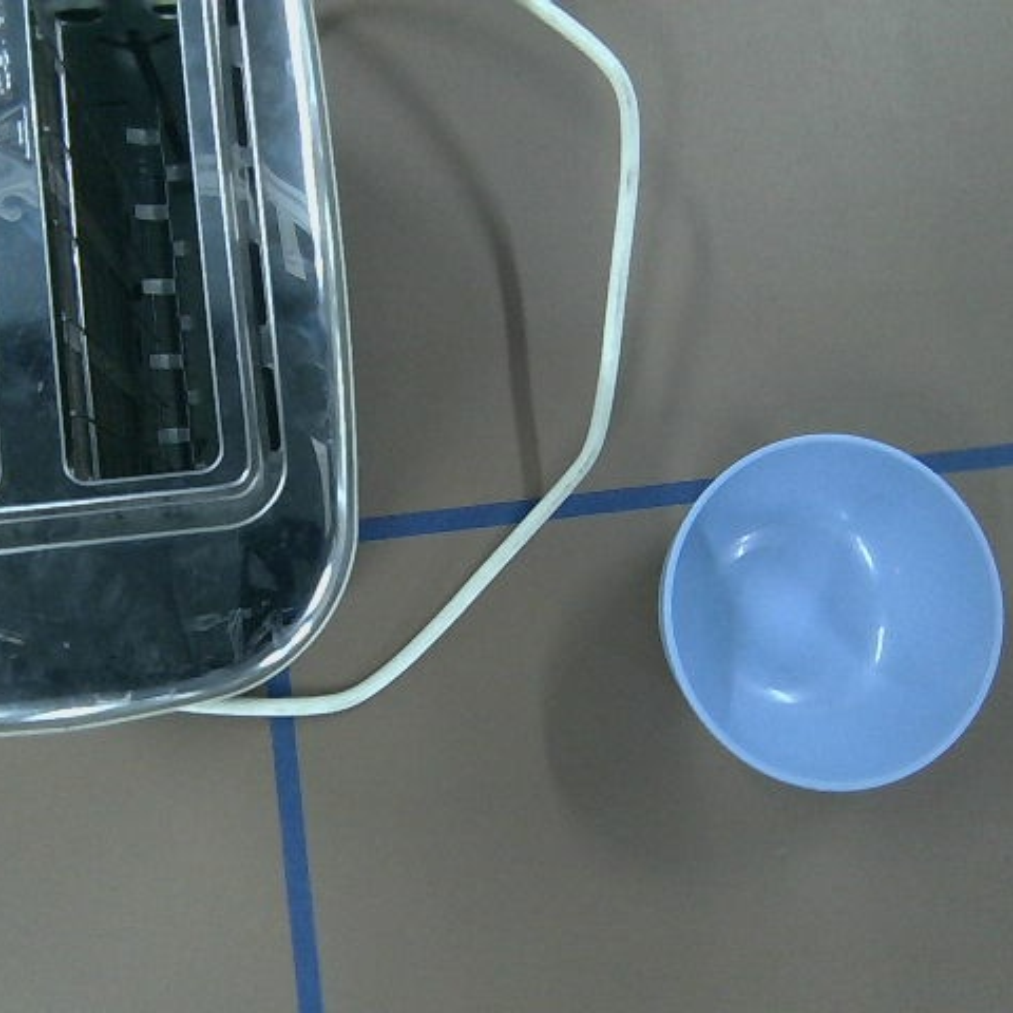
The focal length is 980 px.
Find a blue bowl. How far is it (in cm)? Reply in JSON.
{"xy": [832, 596], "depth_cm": 43.0}
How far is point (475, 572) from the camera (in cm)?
42.1
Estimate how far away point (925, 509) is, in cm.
39.5
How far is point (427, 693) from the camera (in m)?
0.416
